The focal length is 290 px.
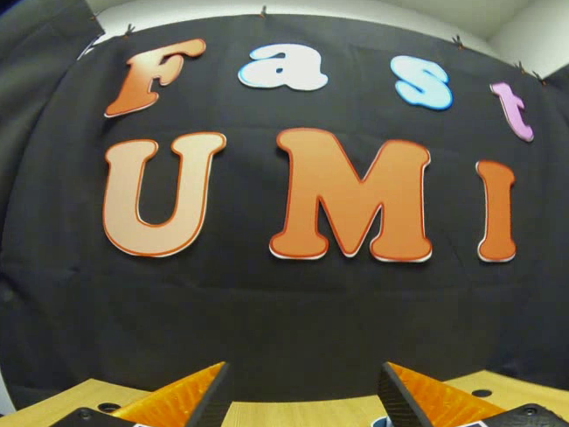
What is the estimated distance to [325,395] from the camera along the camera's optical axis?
428mm

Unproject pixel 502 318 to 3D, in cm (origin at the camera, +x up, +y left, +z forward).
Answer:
(-25.9, -50.6, 45.9)

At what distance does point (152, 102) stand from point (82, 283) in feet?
1.435

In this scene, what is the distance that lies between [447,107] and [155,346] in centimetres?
86.7

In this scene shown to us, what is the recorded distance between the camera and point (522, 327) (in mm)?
458

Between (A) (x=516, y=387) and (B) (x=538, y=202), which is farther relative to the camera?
(B) (x=538, y=202)

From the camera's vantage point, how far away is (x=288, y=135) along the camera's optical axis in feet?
1.638

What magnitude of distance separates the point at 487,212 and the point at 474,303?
0.227 m

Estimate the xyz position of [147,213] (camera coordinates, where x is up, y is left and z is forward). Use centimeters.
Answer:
(0.7, 25.1, 46.8)

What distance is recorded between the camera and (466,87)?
542 mm

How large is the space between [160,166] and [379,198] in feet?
1.351

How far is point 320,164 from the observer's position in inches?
19.41

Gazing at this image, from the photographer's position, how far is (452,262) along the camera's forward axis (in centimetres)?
48.9

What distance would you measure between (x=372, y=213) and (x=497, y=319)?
1.396 feet

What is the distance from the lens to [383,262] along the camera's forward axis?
0.475 metres

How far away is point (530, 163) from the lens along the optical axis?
1.686 ft

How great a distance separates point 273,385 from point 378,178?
48.7 cm

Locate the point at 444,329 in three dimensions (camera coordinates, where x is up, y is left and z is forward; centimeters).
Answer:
(-26.4, -33.0, 46.0)

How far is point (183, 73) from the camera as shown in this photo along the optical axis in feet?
1.662
